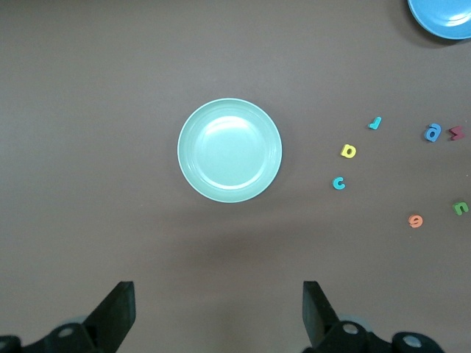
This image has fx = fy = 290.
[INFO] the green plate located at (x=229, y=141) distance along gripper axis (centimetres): 40.2
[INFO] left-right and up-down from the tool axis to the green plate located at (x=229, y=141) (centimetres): 0.6 to the left, then 10.2 up
